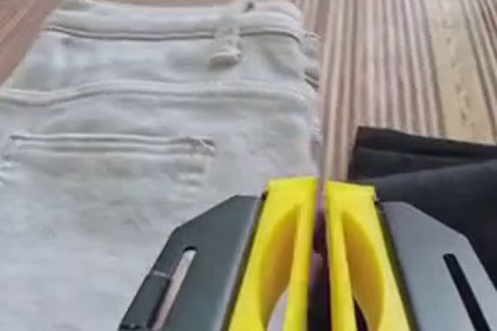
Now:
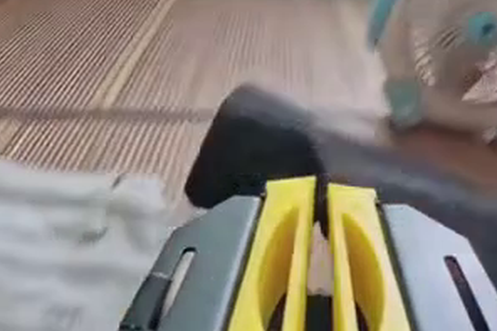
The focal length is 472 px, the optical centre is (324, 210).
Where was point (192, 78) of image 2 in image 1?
out of view
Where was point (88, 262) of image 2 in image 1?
[220, 91]
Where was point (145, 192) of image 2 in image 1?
[283, 14]
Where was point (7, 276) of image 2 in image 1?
[121, 114]
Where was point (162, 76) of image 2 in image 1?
out of view
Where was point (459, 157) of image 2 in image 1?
out of view
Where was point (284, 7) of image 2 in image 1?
out of view
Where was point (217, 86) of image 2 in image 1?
out of view
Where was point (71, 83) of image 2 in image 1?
out of view
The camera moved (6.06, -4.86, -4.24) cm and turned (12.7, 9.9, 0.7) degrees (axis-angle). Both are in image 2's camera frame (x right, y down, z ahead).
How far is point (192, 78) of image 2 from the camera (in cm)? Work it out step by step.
In image 1: out of view, so can't triangulate
Depth by eye ~ 80.0 cm
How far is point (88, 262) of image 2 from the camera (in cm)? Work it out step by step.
In image 1: (220, 91)
Lens distortion: too large to triangulate
Depth by eye ~ 32.5 cm
